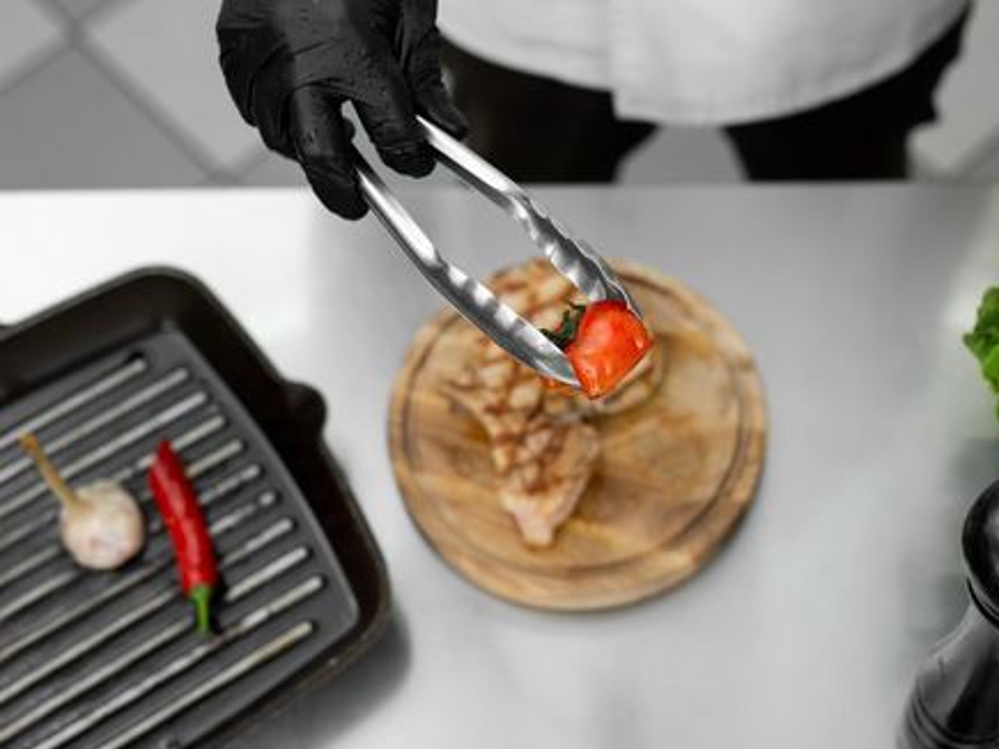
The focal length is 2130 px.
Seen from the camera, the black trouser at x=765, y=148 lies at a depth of 1.73 meters.
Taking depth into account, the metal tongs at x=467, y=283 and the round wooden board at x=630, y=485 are 0.28 meters apart.
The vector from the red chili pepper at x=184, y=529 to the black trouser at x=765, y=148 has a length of 0.64 meters.
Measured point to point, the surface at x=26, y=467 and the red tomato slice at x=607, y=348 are 0.43 meters apart.
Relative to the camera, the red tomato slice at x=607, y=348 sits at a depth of 1.17 meters.
